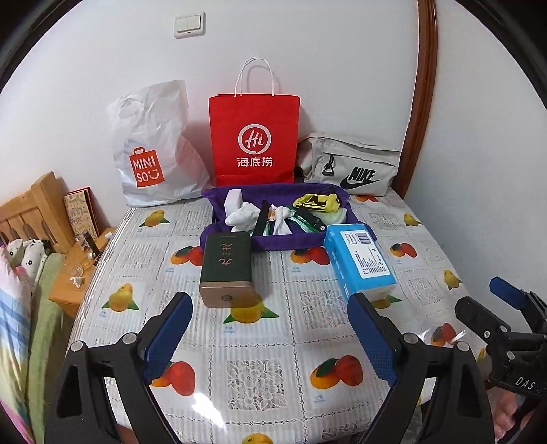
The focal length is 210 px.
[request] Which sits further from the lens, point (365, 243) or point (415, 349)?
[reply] The more distant is point (365, 243).
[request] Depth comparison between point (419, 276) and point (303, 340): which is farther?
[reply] Point (419, 276) sits farther back.
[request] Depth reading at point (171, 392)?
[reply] It's 21.2 centimeters away.
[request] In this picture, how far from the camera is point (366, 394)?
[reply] It's about 22.2 centimeters away.
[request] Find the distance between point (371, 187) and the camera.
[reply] It's roughly 60.0 centimeters from the lens.
